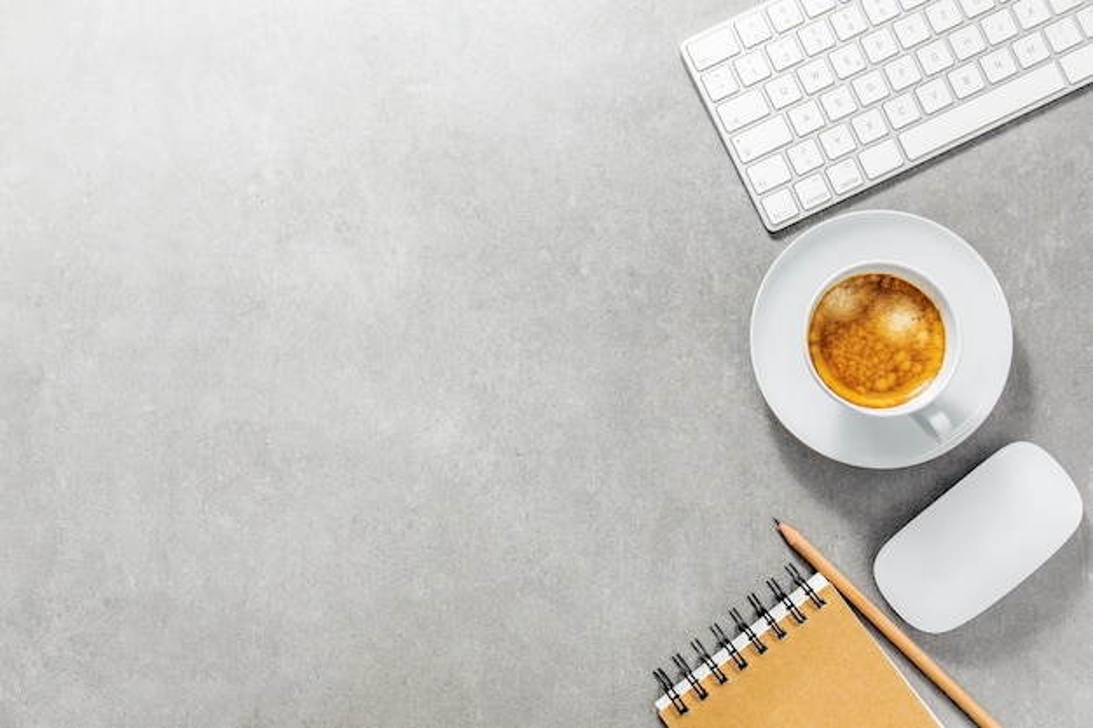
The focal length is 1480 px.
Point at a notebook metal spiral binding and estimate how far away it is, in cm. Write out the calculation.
Position in the image: (730, 645)
Edge pixels: (664, 693), (809, 583)
Size in pixels = √((809 - 664)² + (693 - 583)²) = 182 px
Real size ≈ 9.6 cm
Depth = focal length · real size / size in pixels = 1480 · 9.6 / 182 = 78.1 cm
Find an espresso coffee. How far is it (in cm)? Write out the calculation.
Position in the image: (877, 339)
Edge pixels: (816, 304), (936, 374)
Size in pixels = √((936 - 816)² + (374 - 304)²) = 139 px
Real size ≈ 7.0 cm
Depth = focal length · real size / size in pixels = 1480 · 7.0 / 139 = 74.5 cm
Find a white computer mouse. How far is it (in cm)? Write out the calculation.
Position in the image: (978, 538)
Edge pixels: (893, 608), (1064, 470)
Size in pixels = √((1064 - 893)² + (608 - 470)²) = 220 px
Real size ≈ 11.3 cm
Depth = focal length · real size / size in pixels = 1480 · 11.3 / 220 = 76.0 cm
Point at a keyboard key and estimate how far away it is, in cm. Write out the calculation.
Position in the image: (982, 112)
Edge pixels: (903, 149), (1060, 75)
Size in pixels = √((1060 - 903)² + (149 - 75)²) = 174 px
Real size ≈ 9.0 cm
Depth = focal length · real size / size in pixels = 1480 · 9.0 / 174 = 76.6 cm
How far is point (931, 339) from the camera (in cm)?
74.2
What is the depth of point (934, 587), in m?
0.766
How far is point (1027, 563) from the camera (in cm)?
75.9
